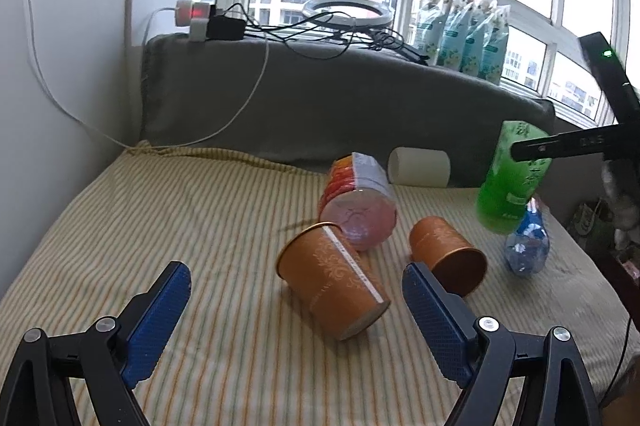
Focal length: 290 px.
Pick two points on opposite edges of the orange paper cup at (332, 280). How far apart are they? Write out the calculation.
Actual size ≈ 6.0 cm
Edges: (301, 304), (361, 259)
Size in the image = √((361 − 301)² + (304 − 259)²) = 75 px
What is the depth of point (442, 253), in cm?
23.3
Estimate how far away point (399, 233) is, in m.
0.350
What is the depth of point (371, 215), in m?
0.285
